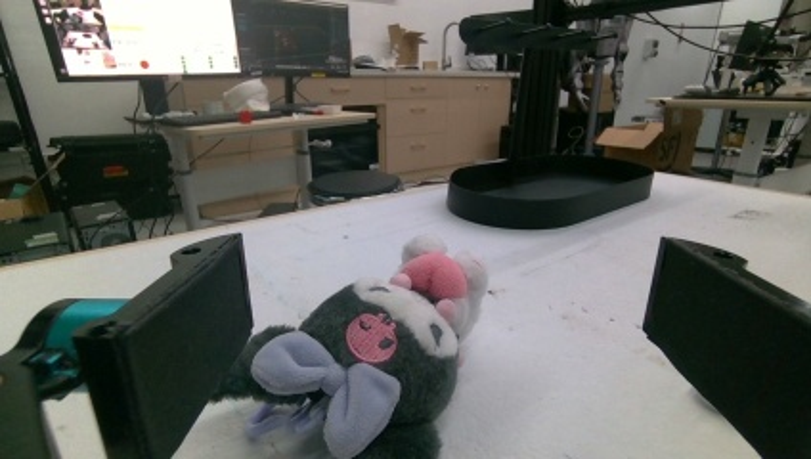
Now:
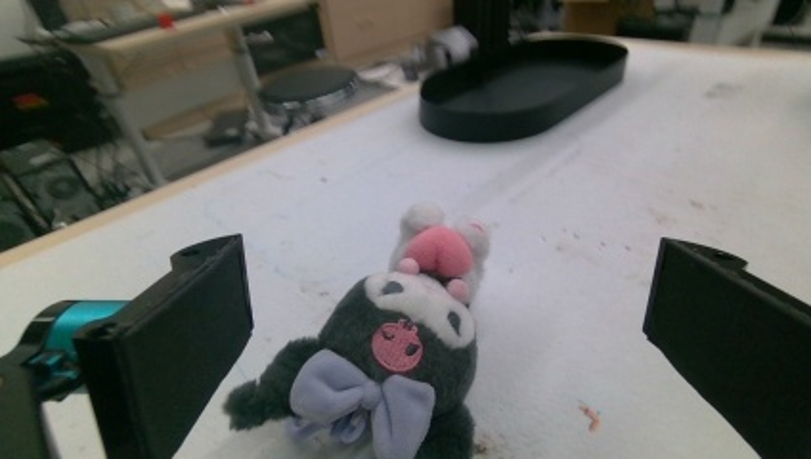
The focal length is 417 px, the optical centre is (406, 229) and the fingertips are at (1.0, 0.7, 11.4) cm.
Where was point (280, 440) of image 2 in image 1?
[235, 439]
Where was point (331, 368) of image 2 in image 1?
[301, 343]
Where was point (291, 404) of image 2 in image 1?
[252, 368]
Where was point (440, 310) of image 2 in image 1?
[423, 317]
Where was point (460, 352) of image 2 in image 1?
[435, 360]
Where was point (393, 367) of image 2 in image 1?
[363, 356]
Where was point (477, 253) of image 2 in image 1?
[472, 285]
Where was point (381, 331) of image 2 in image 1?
[359, 321]
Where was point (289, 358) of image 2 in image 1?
[264, 338]
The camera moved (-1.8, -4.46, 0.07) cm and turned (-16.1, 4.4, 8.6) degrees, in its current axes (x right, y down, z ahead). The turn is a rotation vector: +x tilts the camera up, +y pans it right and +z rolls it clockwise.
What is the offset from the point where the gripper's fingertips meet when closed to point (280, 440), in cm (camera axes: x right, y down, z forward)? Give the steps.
Same point in image 1: (235, 439)
Lens distortion: small
Corrected for the turn = (235, 439) rotated by (16.1, -4.4, -8.6) degrees = (239, 335)
Shift in y = 335 - 440 = -105 px
Pixels from centre = 335 - 229 = 106 px
Depth = (focal length * move down - pixels from centre * move ahead) / shift = (417 * (-4.46) - 106 * 0.07) / (-105) = (-1859.82 - 7.42) / (-105) = -1867.24 / (-105) = 17.8 cm
Right of the camera = (x - centre x) * depth / focal length = (280 - 406) * 17.8 / 417 = -5.4 cm
Down from the camera = (y - centre y) * depth / focal length = (440 - 229) * 17.8 / 417 = 9.0 cm
Offset = (right, down, depth) - fingertips = (-5.4, 9.0, 17.8) - (1.0, 0.7, 11.4) = (-6.4, 8.3, 6.4) cm
If I closed now, would that point be between the fingertips? no
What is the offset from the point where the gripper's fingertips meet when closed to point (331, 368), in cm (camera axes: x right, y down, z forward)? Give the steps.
Same point in image 1: (301, 343)
Lens distortion: small
Corrected for the turn = (301, 343) rotated by (16.1, -4.4, -8.6) degrees = (281, 241)
Shift in y = 241 - 368 = -127 px
Pixels from centre = 241 - 229 = 12 px
Depth = (focal length * move down - pixels from centre * move ahead) / shift = (417 * (-4.46) - 12 * 0.07) / (-127) = (-1859.82 - 0.84) / (-127) = -1860.66 / (-127) = 14.7 cm
Right of the camera = (x - centre x) * depth / focal length = (331 - 406) * 14.7 / 417 = -2.6 cm
Down from the camera = (y - centre y) * depth / focal length = (368 - 229) * 14.7 / 417 = 4.9 cm
Offset = (right, down, depth) - fingertips = (-2.6, 4.9, 14.7) - (1.0, 0.7, 11.4) = (-3.6, 4.2, 3.3) cm
If I closed now, would that point be between the fingertips? no
